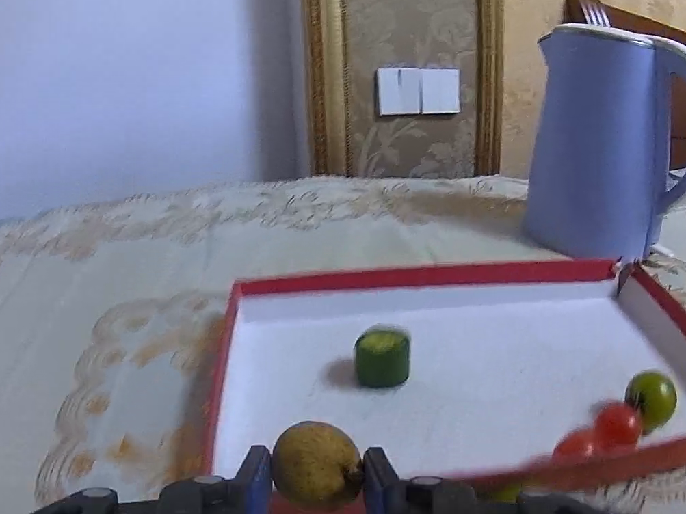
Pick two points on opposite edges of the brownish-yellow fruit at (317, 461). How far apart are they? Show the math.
Real size ≈ 2.5 cm
Edge pixels: (317, 422), (317, 509)
Size in the image = 509 − 422 = 87 px
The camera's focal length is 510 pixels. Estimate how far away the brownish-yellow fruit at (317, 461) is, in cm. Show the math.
Depth = focal length × real size ÷ size in the image = 510 × 2.5 ÷ 87 = 14.7 cm
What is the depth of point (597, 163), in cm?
41.0
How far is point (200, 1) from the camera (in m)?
0.771
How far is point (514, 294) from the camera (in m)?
0.373
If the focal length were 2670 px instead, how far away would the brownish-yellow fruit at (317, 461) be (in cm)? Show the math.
Depth = focal length × real size ÷ size in the image = 2670 × 2.5 ÷ 87 = 76.7 cm
